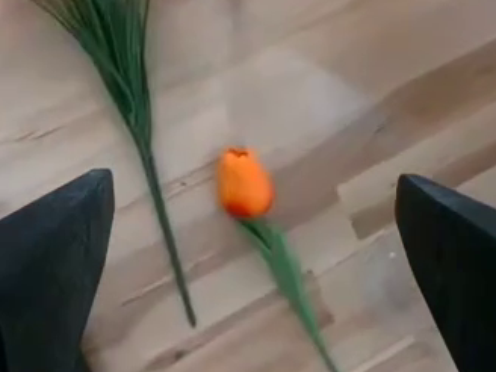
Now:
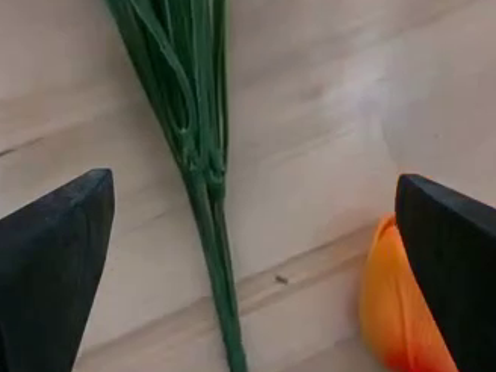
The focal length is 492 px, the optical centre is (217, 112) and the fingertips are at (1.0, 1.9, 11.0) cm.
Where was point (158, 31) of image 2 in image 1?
[116, 71]
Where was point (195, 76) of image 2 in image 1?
[133, 91]
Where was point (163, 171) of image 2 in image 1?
[123, 134]
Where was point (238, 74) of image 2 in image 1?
[155, 87]
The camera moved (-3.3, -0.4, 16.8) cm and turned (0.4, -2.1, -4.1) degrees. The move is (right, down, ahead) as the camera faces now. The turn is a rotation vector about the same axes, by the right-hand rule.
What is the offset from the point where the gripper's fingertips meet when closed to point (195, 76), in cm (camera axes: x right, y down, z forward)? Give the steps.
In image 1: (133, 91)
Lens distortion: small
Corrected for the turn = (133, 91) rotated by (-0.4, 2.1, 4.1) degrees = (153, 89)
Shift in x = 153 - 195 = -42 px
Pixels from centre = 153 - 217 = -64 px
Depth = (focal length × move right - pixels from centre × move ahead) / shift = (492 × (-3.3) - (-64) × 16.8) / (-42) = (-1623.6 - (-1075.2)) / (-42) = -548.4 / (-42) = 13.1 cm
Right of the camera = (x - centre x) × depth / focal length = (195 - 217) × 13.1 / 492 = -0.6 cm
Down from the camera = (y - centre y) × depth / focal length = (76 - 112) × 13.1 / 492 = -1.0 cm
Offset = (right, down, depth) - fingertips = (-0.6, -1.0, 13.1) - (1.0, 1.9, 11.0) = (-1.6, -2.9, 2.1) cm
Between the fingers? no
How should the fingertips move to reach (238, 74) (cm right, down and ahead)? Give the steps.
In image 1: (155, 87)
Lens distortion: small
Corrected for the turn = (155, 87) rotated by (-0.4, 2.1, 4.1) degrees = (175, 87)
Shift in x = 175 - 238 = -63 px
Pixels from centre = 175 - 217 = -42 px
Depth = (focal length × move right - pixels from centre × move ahead) / shift = (492 × (-3.3) - (-42) × 16.8) / (-63) = (-1623.6 - (-705.6)) / (-63) = -918 / (-63) = 14.6 cm
Right of the camera = (x - centre x) × depth / focal length = (238 - 217) × 14.6 / 492 = 0.6 cm
Down from the camera = (y - centre y) × depth / focal length = (74 - 112) × 14.6 / 492 = -1.1 cm
Offset = (right, down, depth) - fingertips = (0.6, -1.1, 14.6) - (1.0, 1.9, 11.0) = (-0.4, -3.0, 3.6) cm
Between the fingers? no
